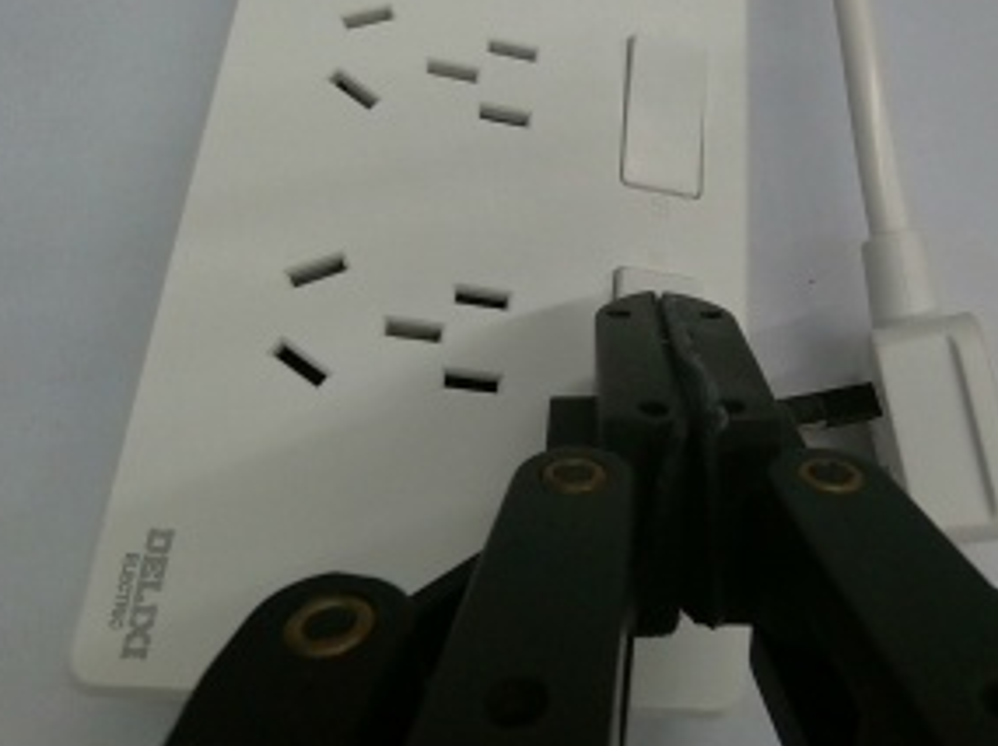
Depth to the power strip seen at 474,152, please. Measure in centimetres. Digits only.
11.9

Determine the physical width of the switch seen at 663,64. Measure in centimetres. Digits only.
1.4

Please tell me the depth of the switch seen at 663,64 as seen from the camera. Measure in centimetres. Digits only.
13.1

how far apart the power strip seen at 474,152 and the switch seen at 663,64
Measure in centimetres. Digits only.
3.8

